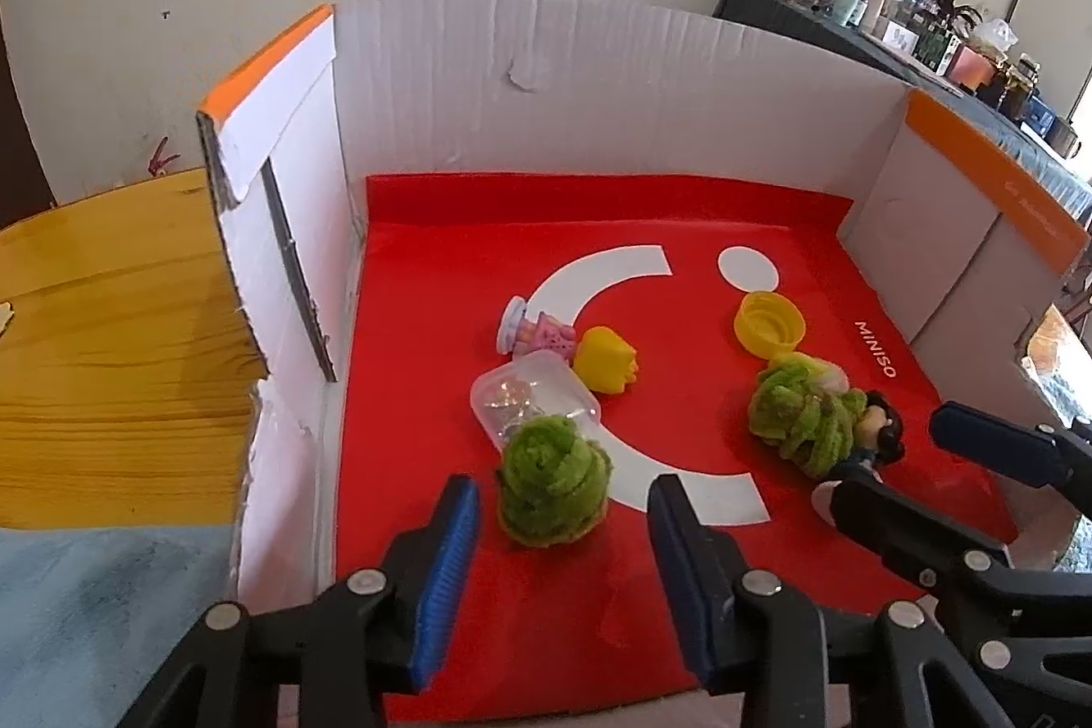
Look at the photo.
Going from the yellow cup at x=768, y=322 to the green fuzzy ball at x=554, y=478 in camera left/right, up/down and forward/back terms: 0.089 m to the left, 0.045 m down and 0.081 m back.
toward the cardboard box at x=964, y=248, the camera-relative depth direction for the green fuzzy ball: farther
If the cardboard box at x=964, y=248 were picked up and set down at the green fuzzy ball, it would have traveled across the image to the left.
